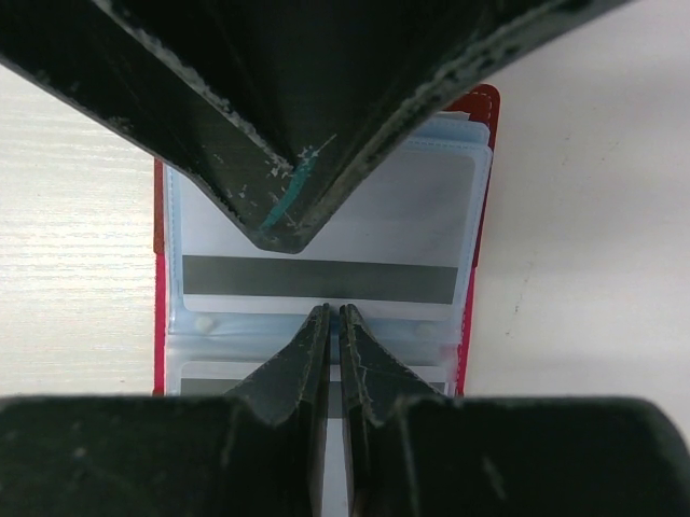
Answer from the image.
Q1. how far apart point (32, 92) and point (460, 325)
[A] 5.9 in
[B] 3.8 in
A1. [A]

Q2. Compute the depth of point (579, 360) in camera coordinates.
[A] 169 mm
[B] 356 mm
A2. [A]

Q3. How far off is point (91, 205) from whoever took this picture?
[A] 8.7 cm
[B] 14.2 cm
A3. [B]

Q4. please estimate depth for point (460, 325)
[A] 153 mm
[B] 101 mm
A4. [A]

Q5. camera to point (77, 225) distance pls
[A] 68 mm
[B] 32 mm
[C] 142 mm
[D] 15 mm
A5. [C]

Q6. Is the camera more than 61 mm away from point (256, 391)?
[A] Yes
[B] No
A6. [A]

